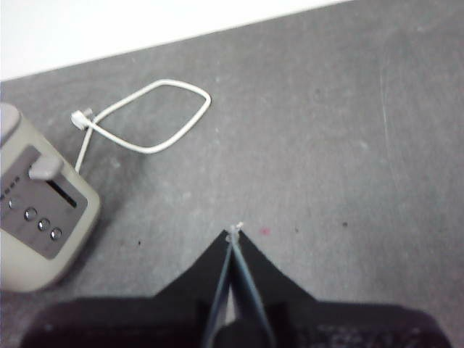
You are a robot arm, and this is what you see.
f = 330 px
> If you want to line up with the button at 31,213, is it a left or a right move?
left
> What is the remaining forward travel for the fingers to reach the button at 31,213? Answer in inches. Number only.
7.2
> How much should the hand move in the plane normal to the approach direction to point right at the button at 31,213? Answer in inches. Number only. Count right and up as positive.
-8.3, -3.5
